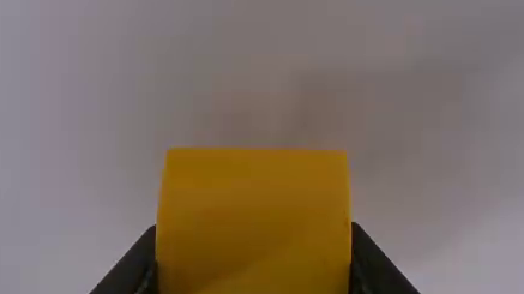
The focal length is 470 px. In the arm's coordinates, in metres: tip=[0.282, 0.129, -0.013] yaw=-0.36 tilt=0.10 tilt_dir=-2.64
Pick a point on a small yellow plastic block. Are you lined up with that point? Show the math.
Small yellow plastic block: pixel (254, 204)
Going straight down, the gripper lands at: (255, 251)
Error right in the image ≈ 0.000 m
Error up in the image ≈ 0.022 m
Image right, in the arm's axes = (cos(yaw), sin(yaw)) = (cos(-0.36), sin(-0.36)) = (0.936, -0.352)
Image up, in the arm's axes = (-sin(yaw), cos(yaw)) = (0.352, 0.936)
Move = error right × image right + error up × image up = 0.000 × (0.936, -0.352) + 0.022 × (0.352, 0.936) = (0.008, 0.021) m
Target = tip + move = (0.282, 0.129) + (0.008, 0.021) = (0.290, 0.150) m
Length of the move = √(0.008² + 0.021²) = 0.022 m
Lined up (within 0.02 m)? 0.022 ≥ 0.02, so no
